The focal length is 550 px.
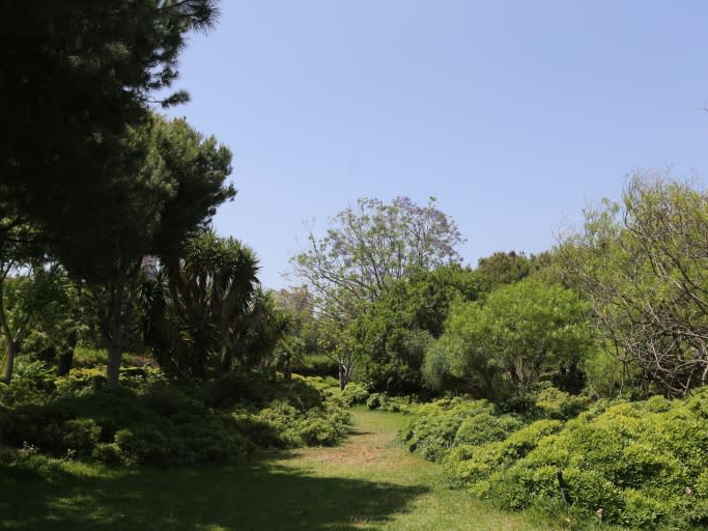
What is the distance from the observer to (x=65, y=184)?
7387 millimetres

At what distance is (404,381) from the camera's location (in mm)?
26647

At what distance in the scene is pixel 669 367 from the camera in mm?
12818

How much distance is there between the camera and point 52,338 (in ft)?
75.1

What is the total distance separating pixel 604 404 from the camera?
14128 mm

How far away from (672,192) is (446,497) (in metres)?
7.36

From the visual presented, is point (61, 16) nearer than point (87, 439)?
Yes

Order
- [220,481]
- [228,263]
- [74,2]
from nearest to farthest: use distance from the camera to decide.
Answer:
1. [74,2]
2. [220,481]
3. [228,263]

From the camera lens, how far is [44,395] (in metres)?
15.4

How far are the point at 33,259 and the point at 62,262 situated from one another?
122cm

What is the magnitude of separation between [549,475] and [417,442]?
6.74 meters

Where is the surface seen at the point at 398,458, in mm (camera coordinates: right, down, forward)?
(1093, 4742, 13417)

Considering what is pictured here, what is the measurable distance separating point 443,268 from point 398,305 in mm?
3119

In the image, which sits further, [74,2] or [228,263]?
[228,263]

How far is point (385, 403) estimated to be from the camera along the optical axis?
85.2 feet

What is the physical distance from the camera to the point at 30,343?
23569 millimetres

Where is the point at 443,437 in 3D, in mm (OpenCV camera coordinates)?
(2181, 4199, 13389)

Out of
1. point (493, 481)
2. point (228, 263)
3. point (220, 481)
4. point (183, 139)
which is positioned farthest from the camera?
point (228, 263)

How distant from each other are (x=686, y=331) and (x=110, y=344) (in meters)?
17.0

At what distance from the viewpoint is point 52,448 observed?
10.5 m

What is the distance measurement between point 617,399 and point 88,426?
1306 centimetres

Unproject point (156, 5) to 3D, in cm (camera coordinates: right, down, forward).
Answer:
(-278, -364, 767)

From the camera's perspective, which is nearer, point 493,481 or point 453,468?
point 493,481
